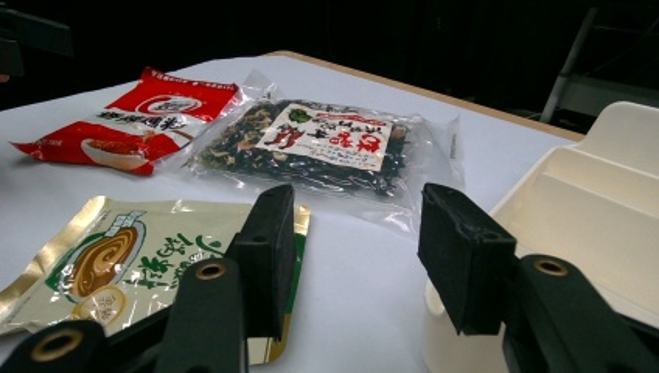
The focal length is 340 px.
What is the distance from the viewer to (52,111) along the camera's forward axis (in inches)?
16.87

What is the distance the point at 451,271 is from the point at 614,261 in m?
0.199

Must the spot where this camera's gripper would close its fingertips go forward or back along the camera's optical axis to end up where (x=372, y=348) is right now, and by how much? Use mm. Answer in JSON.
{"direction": "forward", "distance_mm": 79}

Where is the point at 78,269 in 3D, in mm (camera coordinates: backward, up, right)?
(-226, -56, -169)

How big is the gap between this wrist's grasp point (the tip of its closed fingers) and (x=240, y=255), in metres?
0.050

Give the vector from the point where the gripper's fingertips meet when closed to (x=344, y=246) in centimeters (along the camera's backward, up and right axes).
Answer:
(-14.1, -3.8, 0.3)

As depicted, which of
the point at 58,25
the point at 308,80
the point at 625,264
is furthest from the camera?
the point at 308,80

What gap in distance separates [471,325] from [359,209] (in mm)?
206

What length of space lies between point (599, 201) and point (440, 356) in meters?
0.162

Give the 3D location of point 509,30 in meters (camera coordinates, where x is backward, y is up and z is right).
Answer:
(-1.791, 0.836, 0.961)

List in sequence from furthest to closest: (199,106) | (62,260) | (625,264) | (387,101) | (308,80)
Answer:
(308,80)
(387,101)
(199,106)
(62,260)
(625,264)

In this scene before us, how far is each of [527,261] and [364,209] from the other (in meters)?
0.213

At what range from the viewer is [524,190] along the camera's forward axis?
9.45 inches

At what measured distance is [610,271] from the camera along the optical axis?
21.4 cm

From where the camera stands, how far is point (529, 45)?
1785 millimetres

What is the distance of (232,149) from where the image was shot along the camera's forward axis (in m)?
0.326

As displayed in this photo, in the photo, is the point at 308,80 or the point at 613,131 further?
the point at 308,80

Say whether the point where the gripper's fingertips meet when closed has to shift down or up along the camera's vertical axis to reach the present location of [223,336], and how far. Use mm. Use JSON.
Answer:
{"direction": "down", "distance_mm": 16}

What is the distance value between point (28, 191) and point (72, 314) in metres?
0.167

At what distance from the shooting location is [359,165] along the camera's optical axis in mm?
307

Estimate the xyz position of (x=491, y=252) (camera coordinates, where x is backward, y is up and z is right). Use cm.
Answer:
(-7.1, -1.4, 3.4)

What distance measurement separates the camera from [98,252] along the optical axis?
0.773 ft

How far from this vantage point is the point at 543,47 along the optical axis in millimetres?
1763

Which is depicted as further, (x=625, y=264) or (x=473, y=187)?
(x=473, y=187)

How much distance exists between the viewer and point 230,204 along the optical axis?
288 mm

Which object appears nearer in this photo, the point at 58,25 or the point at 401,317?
the point at 401,317

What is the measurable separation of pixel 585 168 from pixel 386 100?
0.279 m
